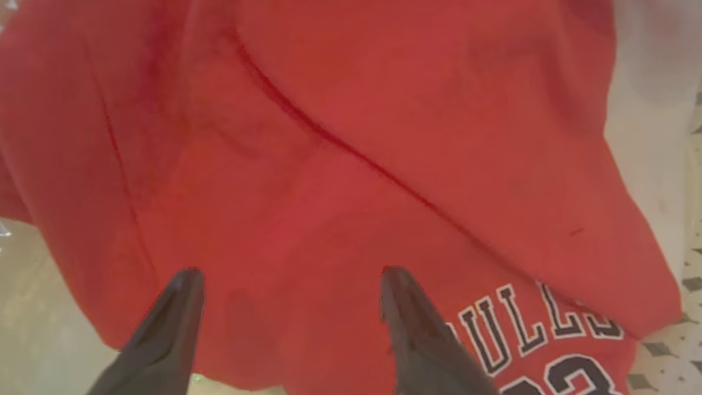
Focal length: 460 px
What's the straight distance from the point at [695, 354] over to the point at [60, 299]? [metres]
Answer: 0.212 m
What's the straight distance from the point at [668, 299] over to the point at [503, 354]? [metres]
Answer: 0.056 m
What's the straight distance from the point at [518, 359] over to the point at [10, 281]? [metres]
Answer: 0.173 m
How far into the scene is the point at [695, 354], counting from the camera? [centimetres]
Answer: 14.9 cm
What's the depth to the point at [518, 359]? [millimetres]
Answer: 161 mm
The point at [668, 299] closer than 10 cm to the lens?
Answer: no
